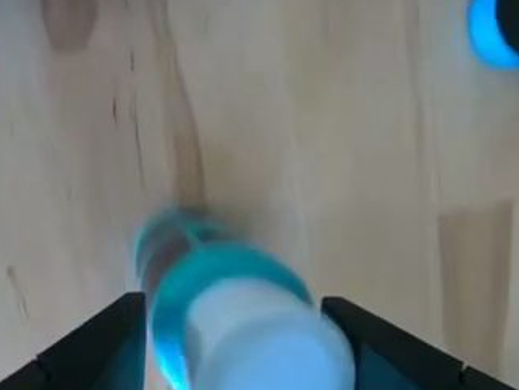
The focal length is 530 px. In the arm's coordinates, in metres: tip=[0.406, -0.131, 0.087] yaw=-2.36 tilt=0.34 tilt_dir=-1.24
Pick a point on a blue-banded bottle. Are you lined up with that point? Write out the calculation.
Blue-banded bottle: pixel (225, 322)
Where the gripper would land: (237, 328)
Gap right in the picture ≈ -0.008 m
Gap up in the picture ≈ 0.006 m
Picture right, in the arm's axes = (cos(yaw), sin(yaw)) = (cos(-2.36), sin(-2.36)) = (-0.710, -0.704)
Picture up, in the arm's axes = (-sin(yaw), cos(yaw)) = (0.704, -0.710)
Move = gap right × picture right + gap up × picture up = -0.008 × (-0.710, -0.704) + 0.006 × (0.704, -0.710) = (0.010, 0.001) m
Goal = tip + move = (0.406, -0.131) + (0.010, 0.001) = (0.416, -0.130) m
Length of the move = √(0.010² + 0.001²) = 0.010 m
Lined up (within 0.02 m)? 0.010 < 0.02, so yes
